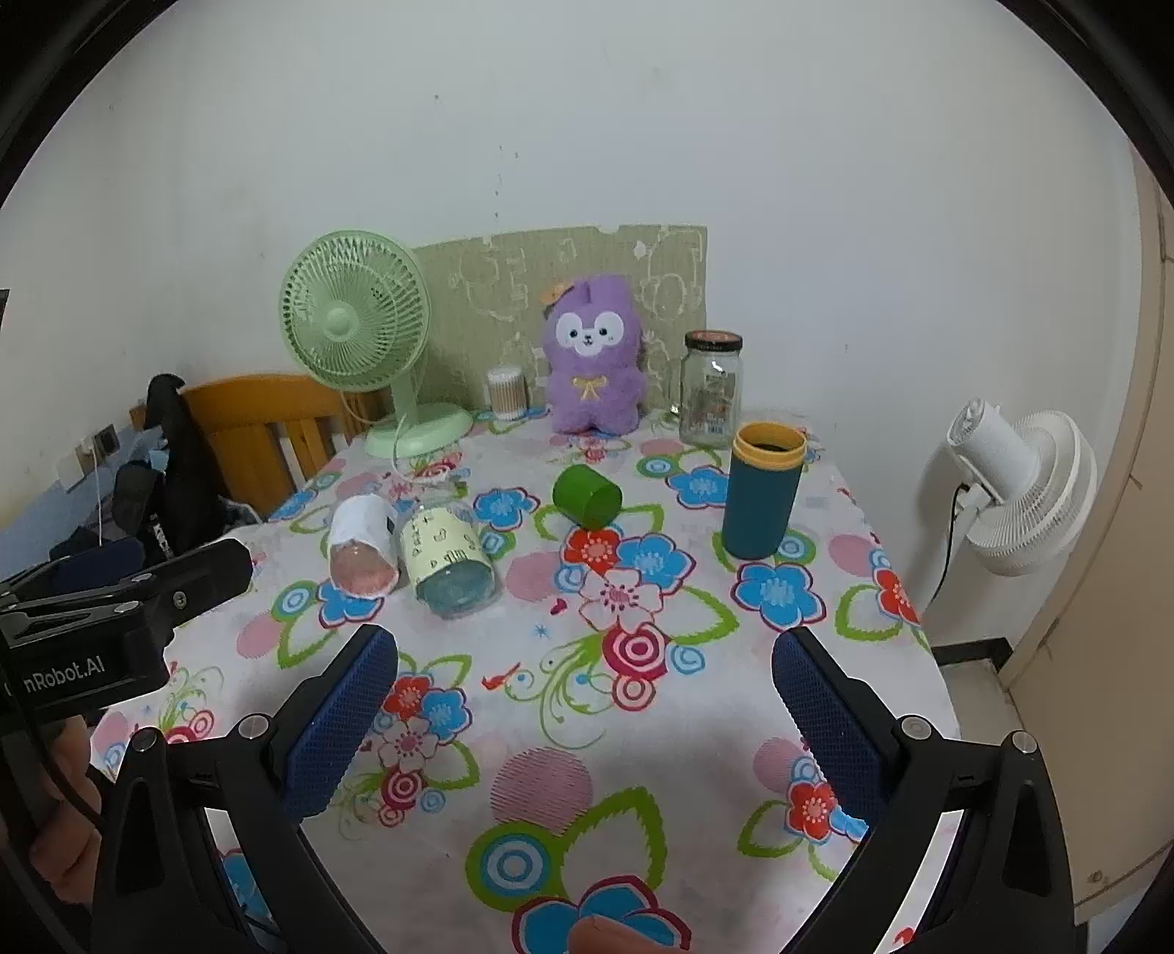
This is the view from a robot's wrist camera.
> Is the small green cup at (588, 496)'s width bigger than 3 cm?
yes
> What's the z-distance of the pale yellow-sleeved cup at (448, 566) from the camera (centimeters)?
Its depth is about 31.0 cm.
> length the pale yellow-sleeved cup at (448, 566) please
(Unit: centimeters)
9.0 cm, roughly.
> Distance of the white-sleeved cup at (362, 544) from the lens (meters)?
Estimated at 0.336 m.
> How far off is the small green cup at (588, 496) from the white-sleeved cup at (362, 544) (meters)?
That's roughly 0.202 m.
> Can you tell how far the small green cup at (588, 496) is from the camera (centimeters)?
40.8 cm.
